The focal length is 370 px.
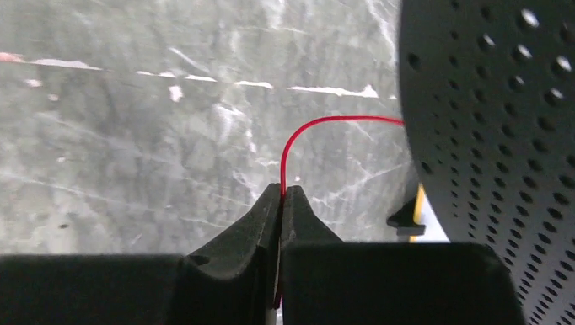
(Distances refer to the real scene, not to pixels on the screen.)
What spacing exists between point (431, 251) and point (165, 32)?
0.561ft

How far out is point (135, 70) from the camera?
17.1 centimetres

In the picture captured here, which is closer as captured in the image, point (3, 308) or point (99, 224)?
point (3, 308)

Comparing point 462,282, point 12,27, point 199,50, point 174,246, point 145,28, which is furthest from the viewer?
point 174,246

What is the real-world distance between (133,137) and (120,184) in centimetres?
2.6

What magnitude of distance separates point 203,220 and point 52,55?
0.126 metres

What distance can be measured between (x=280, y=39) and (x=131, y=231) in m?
0.139

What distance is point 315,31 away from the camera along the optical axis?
0.232 meters

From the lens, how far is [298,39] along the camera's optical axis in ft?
0.741

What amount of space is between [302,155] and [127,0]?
155mm

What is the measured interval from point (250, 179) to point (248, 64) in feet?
0.259

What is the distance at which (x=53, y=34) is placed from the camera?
0.477 ft

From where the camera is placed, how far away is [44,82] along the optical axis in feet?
0.494

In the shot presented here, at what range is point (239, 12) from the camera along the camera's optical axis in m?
0.193

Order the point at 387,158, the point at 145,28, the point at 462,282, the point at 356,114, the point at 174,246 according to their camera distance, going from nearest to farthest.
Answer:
1. the point at 462,282
2. the point at 145,28
3. the point at 174,246
4. the point at 356,114
5. the point at 387,158

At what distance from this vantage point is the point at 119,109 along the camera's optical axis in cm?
17.4

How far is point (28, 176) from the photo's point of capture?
16.2 cm

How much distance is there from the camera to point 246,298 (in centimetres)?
5.1

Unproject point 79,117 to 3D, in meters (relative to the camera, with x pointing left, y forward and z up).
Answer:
(0.093, 0.165, 0.020)

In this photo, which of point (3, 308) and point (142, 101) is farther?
point (142, 101)

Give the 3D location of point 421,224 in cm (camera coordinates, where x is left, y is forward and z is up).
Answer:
(-14.9, 40.2, -6.8)

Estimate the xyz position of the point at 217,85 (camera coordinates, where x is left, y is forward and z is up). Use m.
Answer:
(0.039, 0.203, 0.043)
